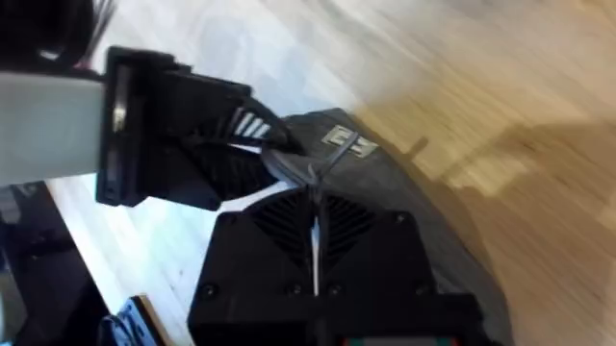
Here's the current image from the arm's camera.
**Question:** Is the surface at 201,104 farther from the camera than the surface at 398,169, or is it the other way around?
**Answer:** The surface at 398,169.

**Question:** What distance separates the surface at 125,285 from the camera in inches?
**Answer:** Approximately 18.3 inches.

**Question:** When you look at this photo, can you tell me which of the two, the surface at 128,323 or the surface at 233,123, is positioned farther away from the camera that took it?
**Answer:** The surface at 128,323.

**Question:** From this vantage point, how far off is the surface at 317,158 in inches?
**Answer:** Approximately 9.1 inches.

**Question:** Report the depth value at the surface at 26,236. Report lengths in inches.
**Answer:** Approximately 27.8 inches.

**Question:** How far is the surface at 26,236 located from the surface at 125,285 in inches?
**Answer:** Approximately 16.0 inches.

